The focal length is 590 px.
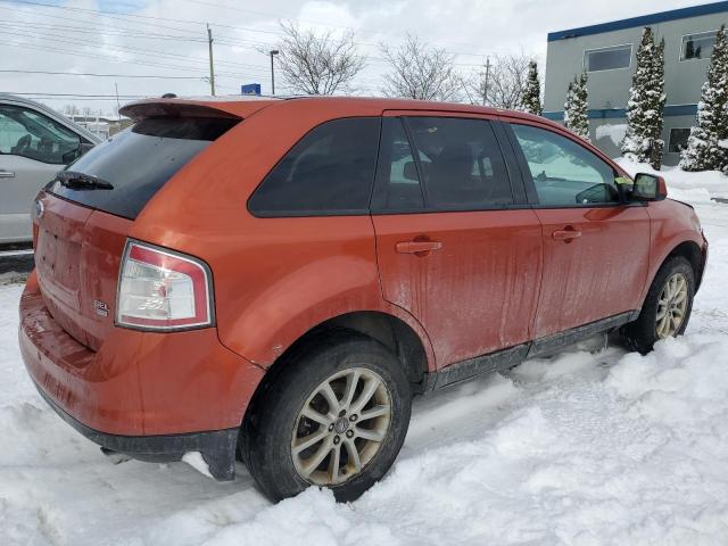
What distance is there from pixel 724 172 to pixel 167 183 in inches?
857

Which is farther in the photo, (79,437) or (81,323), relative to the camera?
(79,437)

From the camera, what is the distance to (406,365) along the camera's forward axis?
2885mm

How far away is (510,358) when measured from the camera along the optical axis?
324cm

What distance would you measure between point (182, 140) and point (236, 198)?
44 centimetres

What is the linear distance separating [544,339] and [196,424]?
82.2 inches

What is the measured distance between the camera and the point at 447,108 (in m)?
3.04

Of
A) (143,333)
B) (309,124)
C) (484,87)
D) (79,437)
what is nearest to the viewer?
(143,333)

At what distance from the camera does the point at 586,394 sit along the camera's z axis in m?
3.60

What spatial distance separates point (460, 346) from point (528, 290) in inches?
21.0

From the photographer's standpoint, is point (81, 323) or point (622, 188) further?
point (622, 188)

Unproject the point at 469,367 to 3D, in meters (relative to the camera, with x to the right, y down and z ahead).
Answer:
(0.54, 0.49, 3.04)

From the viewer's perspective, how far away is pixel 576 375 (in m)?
3.92

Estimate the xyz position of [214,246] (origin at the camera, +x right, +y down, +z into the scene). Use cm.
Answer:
(-53, -9, 209)

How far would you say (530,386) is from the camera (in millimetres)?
3770

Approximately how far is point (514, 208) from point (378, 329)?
100cm

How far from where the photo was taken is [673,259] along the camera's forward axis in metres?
4.28

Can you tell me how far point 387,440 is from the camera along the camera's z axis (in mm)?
2664

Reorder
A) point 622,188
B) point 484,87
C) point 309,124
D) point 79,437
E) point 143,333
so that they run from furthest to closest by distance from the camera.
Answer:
point 484,87
point 622,188
point 79,437
point 309,124
point 143,333

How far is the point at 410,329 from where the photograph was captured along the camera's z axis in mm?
2705

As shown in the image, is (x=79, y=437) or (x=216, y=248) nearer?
(x=216, y=248)

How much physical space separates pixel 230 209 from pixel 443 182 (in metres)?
1.12

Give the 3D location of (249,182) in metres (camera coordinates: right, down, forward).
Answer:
(-0.43, -0.34, 2.26)
